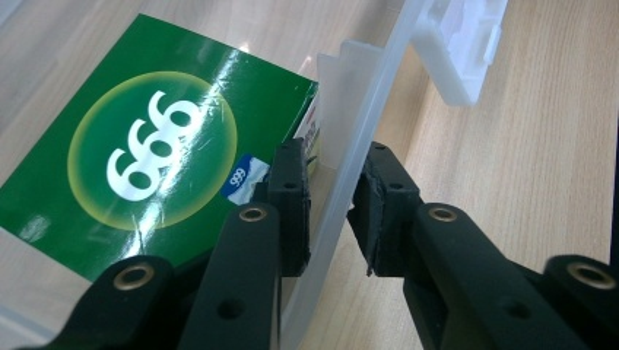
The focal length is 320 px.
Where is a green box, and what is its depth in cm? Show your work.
Location: (183, 110)
Opposite edges: (71, 268), (228, 47)
Span in pixels = √((228 − 71)² + (268 − 47)²) = 271 px
Actual span ≈ 8.3 cm
Distance from the camera = focal length × actual span ÷ span in pixels = 320 × 8.3 ÷ 271 = 9.8 cm
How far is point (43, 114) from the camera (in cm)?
19.5
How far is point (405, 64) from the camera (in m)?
0.200
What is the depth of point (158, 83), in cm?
10.5
